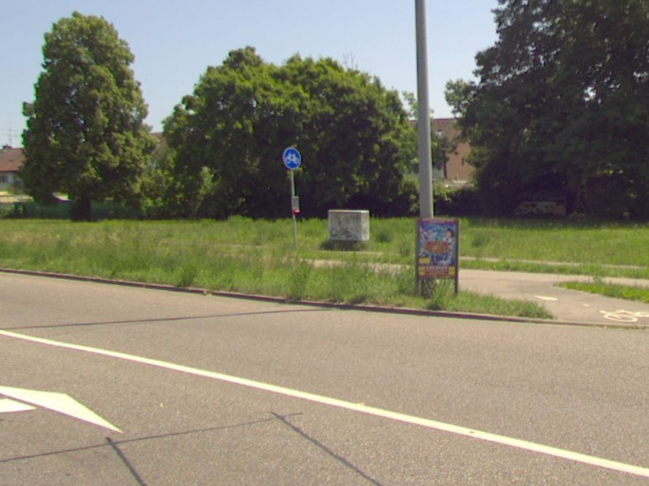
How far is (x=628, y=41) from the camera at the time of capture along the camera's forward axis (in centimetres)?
4119

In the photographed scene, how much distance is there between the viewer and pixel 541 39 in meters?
41.4

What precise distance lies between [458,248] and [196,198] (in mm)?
53480

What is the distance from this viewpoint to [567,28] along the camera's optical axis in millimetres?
44031

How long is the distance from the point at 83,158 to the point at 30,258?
3808 cm

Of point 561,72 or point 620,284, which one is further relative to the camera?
point 561,72

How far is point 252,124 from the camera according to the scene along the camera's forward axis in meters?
46.2

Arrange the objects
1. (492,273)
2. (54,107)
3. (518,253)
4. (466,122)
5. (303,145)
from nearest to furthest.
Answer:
(492,273) → (518,253) → (466,122) → (303,145) → (54,107)

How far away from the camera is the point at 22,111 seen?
5973 cm

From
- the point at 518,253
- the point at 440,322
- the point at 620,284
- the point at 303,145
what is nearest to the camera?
the point at 440,322

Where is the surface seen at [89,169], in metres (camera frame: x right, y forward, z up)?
(-16.16, 59.54, 5.09)

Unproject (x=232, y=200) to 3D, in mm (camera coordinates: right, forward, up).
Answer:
(-6653, 62382, 3138)

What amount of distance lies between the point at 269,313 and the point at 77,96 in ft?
171

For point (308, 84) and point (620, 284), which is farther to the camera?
point (308, 84)

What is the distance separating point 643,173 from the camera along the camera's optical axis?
1386 inches

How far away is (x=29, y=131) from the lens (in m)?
60.2

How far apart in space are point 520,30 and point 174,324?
34.5 meters

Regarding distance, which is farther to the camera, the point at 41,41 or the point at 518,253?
the point at 41,41

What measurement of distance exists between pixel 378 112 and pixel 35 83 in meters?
26.9

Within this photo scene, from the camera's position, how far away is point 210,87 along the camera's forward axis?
5364 centimetres

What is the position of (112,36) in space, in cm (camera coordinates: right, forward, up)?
(-1512, 6097, 1469)

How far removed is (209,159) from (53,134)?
16.9 metres

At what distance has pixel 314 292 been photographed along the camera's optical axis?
42.1 ft
